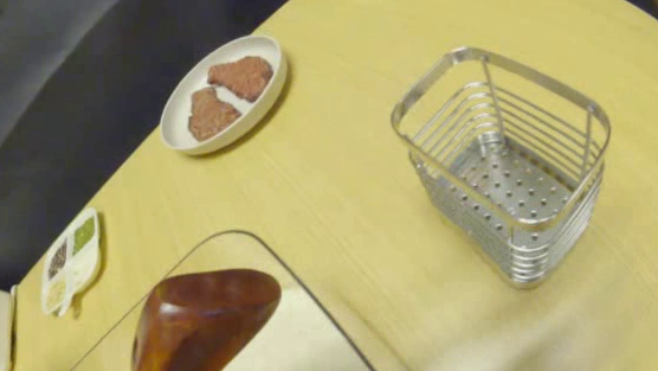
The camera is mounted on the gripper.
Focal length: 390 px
- Quick one: depth of the matt wood-grain table at (x=349, y=181)?
- 32 centimetres
- Tell me the distance from the camera to the surface at (x=5, y=1).
- 40 centimetres
- 2.9 centimetres — is the glossy dark wooden spoon at (x=193, y=340) closer than that to the camera?
- no
- The surface at (x=137, y=134) — depth?
- 62 centimetres
- Which has more distance from the camera: the surface at (x=300, y=208) or the surface at (x=357, y=26)?
- the surface at (x=357, y=26)
